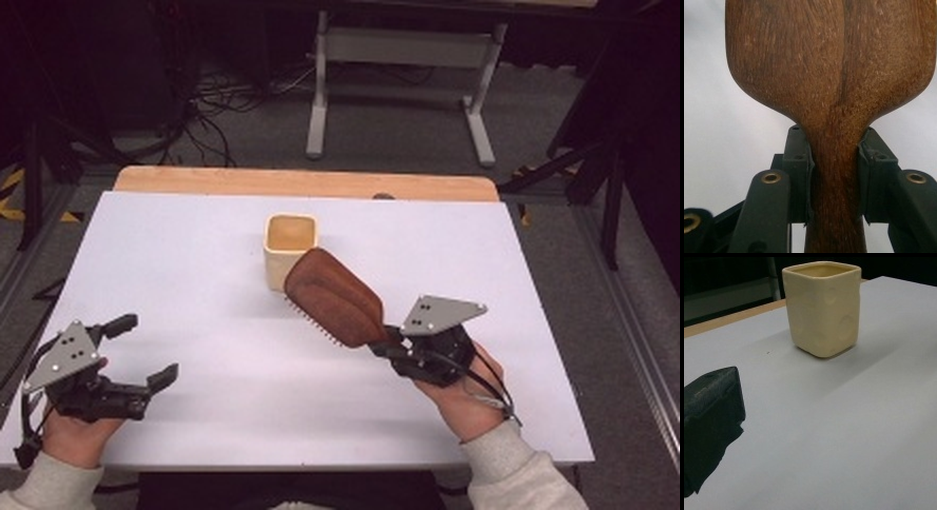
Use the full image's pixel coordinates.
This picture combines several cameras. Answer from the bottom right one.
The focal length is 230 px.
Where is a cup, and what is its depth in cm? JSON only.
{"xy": [822, 307], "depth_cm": 27.1}
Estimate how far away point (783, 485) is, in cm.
17.9
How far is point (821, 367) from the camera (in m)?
0.311
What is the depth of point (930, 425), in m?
0.230
